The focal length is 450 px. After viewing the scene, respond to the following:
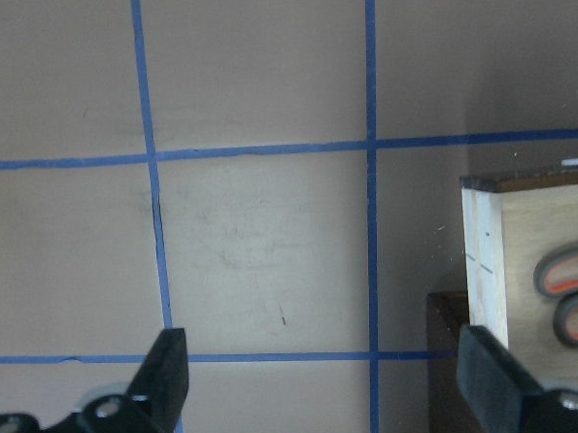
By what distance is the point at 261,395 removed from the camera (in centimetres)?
53.9

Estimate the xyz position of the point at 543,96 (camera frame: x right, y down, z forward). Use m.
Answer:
(0.256, -0.121, 0.455)

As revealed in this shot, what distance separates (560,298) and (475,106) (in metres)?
0.21

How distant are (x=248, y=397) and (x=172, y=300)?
14.8 cm

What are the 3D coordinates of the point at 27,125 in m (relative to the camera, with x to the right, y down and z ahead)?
(-0.289, -0.100, 0.503)

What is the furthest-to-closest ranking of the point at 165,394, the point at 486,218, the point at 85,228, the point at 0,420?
the point at 85,228 > the point at 486,218 > the point at 165,394 > the point at 0,420

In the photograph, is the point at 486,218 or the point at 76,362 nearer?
the point at 486,218

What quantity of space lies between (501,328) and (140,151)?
39.0cm

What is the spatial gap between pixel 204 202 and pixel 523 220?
314mm

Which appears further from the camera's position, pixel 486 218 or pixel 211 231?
pixel 211 231

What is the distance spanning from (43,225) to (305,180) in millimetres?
306

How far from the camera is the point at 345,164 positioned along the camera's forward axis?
0.48 metres

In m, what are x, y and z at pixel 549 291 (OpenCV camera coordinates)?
(0.207, 0.060, 0.359)

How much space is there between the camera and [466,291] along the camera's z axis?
0.49 meters

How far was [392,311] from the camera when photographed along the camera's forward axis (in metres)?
0.51

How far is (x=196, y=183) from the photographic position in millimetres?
499

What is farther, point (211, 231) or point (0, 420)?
point (211, 231)

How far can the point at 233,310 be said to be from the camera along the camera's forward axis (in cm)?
52.3

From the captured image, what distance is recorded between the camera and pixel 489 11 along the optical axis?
0.45 metres

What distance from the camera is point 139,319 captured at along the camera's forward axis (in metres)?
0.53

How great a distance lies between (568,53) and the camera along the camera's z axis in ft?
1.47

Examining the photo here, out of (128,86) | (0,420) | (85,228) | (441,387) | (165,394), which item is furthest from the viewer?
(85,228)

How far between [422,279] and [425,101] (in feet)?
0.62
